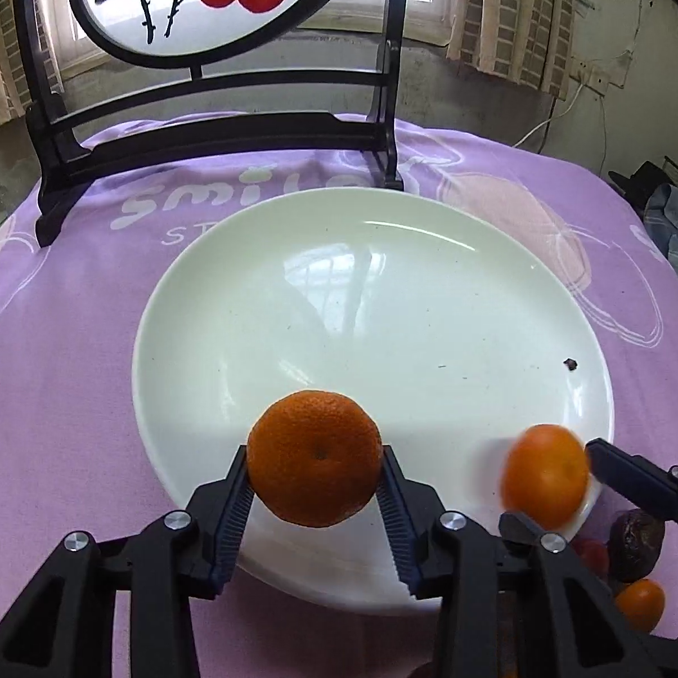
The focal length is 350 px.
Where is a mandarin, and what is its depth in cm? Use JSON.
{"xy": [313, 448], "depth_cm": 9.7}
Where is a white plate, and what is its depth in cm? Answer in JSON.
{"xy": [391, 300], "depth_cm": 20.2}
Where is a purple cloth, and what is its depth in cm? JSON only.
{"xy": [29, 315], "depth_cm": 19.4}
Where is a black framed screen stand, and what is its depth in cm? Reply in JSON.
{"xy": [70, 166], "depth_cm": 25.4}
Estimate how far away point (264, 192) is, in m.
0.265
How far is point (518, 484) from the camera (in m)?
0.110
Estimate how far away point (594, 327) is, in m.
0.201
